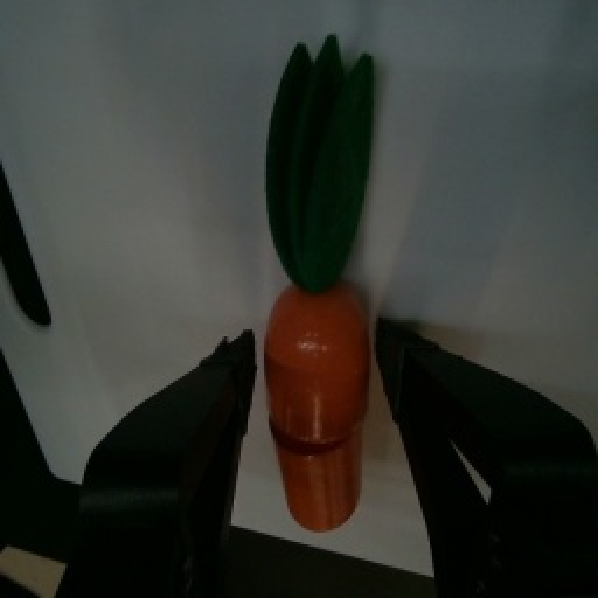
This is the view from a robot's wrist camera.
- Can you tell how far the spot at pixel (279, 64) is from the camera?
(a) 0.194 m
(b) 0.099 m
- b
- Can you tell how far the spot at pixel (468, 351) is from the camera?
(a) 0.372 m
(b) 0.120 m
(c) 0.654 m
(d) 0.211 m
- b
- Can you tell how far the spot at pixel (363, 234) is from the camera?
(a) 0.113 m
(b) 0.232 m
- a
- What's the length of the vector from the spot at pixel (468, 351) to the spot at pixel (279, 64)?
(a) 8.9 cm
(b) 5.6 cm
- a
